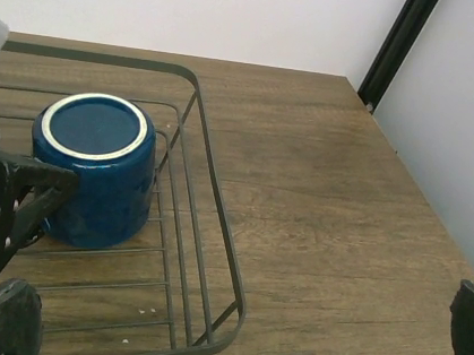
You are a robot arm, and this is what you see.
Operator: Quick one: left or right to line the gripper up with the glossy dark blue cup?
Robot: left
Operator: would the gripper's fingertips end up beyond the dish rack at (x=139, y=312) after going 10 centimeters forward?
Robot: no
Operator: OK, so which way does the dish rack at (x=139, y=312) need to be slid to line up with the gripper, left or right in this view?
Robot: right
